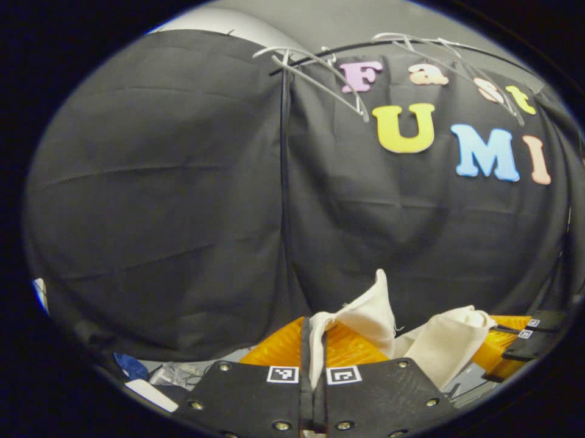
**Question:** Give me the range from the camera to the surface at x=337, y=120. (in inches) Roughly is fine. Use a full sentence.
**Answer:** The surface at x=337, y=120 has a depth from the camera of 35 inches.

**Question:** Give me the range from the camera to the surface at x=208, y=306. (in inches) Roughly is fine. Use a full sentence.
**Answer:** The surface at x=208, y=306 has a depth from the camera of 30 inches.

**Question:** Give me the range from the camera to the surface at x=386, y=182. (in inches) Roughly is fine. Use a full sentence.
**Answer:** The surface at x=386, y=182 has a depth from the camera of 31 inches.

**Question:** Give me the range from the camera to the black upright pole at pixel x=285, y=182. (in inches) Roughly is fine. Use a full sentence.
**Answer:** The black upright pole at pixel x=285, y=182 has a depth from the camera of 42 inches.

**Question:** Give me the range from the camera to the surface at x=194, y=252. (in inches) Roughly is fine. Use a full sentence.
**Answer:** The surface at x=194, y=252 has a depth from the camera of 29 inches.

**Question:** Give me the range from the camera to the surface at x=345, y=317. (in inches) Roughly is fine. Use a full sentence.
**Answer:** The surface at x=345, y=317 has a depth from the camera of 4 inches.

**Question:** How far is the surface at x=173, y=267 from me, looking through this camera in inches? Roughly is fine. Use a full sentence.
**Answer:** The surface at x=173, y=267 is at a depth of 26 inches.

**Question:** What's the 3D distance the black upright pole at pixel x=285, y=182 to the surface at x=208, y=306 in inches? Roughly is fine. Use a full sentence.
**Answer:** The real-world distance between the black upright pole at pixel x=285, y=182 and the surface at x=208, y=306 is approximately 33 inches.

